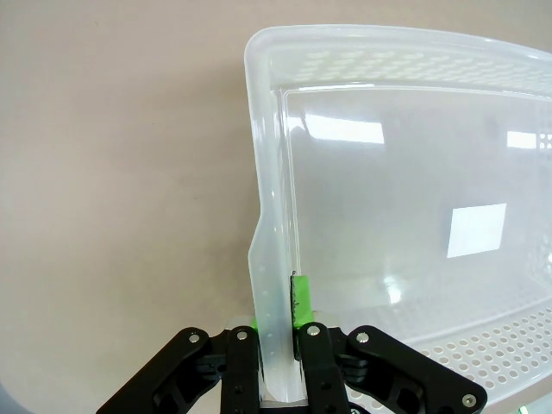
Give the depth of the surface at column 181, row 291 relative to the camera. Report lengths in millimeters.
Close to 211 millimeters.
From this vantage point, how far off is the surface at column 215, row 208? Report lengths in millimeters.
I'd estimate 192 millimeters.
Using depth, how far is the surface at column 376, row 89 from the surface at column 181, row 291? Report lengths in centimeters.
Looks like 18.4 centimeters.
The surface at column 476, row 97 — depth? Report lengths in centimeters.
It's 16.1 centimeters away.
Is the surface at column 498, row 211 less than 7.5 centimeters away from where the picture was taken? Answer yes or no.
no
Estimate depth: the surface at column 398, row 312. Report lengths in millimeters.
That's 206 millimeters.
